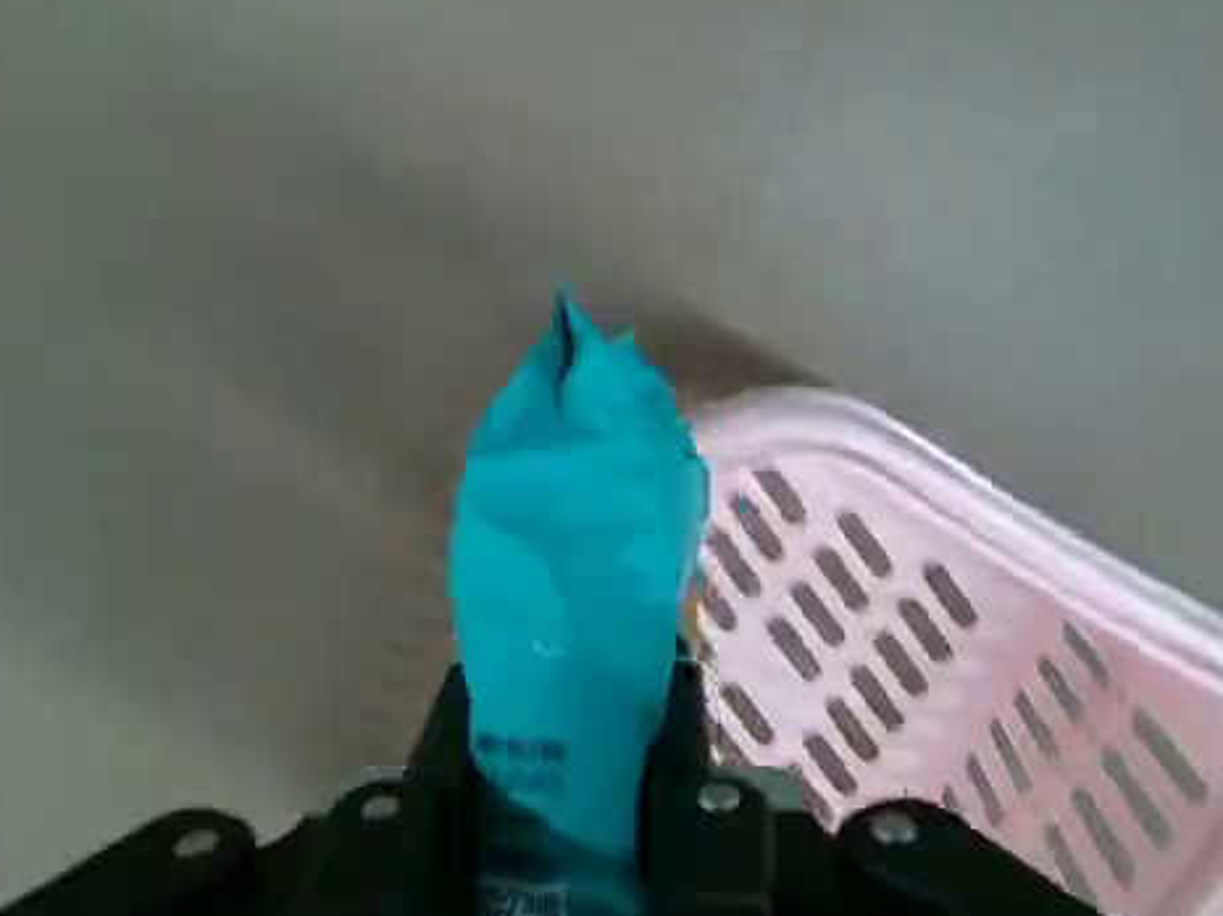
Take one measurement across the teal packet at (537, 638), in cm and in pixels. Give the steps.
Physical size: about 2.7 cm
Edge pixels: (457, 625), (672, 661)
Size in the image = sqrt((672 - 457)^2 + (661 - 625)^2) = 218 px
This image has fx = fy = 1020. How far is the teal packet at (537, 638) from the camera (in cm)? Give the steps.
Distance from the camera = focal length * physical size / size in the image = 1020 * 2.7 / 218 = 12.6 cm
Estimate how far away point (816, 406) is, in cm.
26.6
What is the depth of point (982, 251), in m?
0.40
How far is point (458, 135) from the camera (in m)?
0.41
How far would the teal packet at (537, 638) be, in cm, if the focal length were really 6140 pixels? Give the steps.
Distance from the camera = focal length * physical size / size in the image = 6140 * 2.7 / 218 = 76.0 cm
